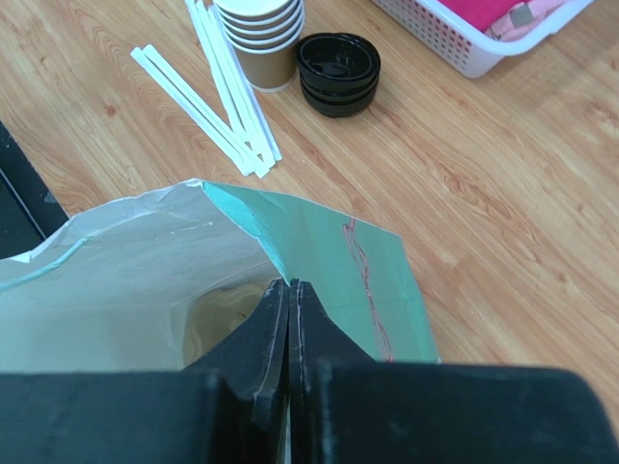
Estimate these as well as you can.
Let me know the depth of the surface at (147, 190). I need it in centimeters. 52.1 centimetres
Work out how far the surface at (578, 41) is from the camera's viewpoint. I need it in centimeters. 57.1 centimetres
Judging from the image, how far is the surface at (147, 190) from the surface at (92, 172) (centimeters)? 7.5 centimetres
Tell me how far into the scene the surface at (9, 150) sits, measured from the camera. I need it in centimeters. 54.7 centimetres
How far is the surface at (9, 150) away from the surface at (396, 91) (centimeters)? 48.4 centimetres
